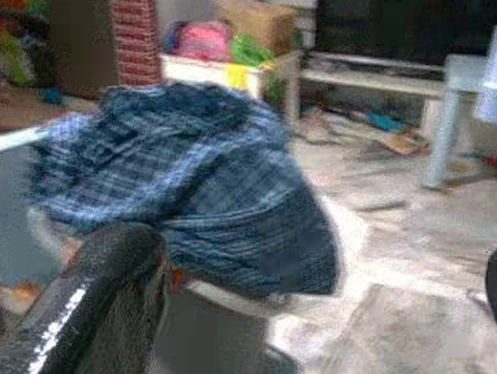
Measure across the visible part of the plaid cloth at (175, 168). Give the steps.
True size ≈ 30.3 cm
Edges: (52, 124), (328, 224)
Size in pixels = √((328 - 52)² + (224 - 124)²) = 294 px
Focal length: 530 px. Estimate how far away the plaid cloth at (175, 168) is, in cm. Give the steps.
Depth = focal length × true size / size in pixels = 530 × 30.3 / 294 = 54.6 cm
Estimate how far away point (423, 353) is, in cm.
127.9
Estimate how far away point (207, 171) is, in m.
0.509
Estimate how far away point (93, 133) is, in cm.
53.0
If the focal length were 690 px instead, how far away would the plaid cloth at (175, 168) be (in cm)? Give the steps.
Depth = focal length × true size / size in pixels = 690 × 30.3 / 294 = 71.1 cm
